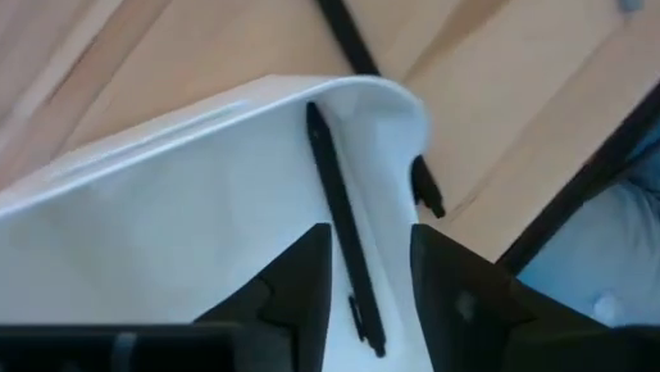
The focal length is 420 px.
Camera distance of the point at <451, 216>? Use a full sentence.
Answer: Seen from the camera, the point at <451, 216> lies at a depth of 9 in.
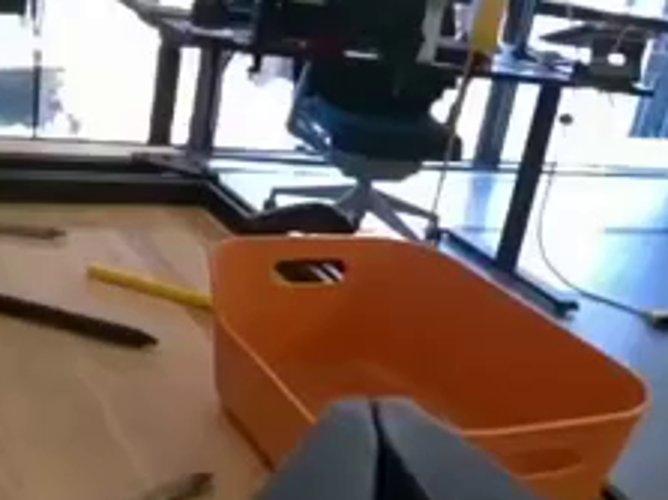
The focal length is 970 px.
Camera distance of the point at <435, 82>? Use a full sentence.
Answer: Seen from the camera, the point at <435, 82> lies at a depth of 116 in.
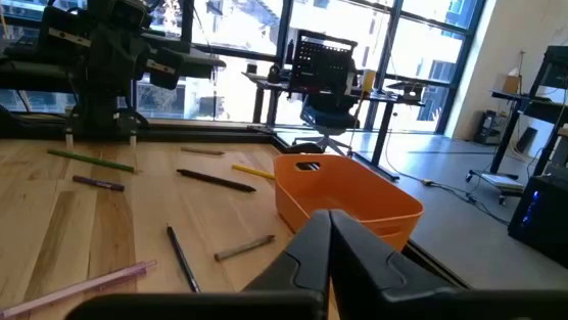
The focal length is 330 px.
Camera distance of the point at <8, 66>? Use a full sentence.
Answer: Seen from the camera, the point at <8, 66> lies at a depth of 34 in.
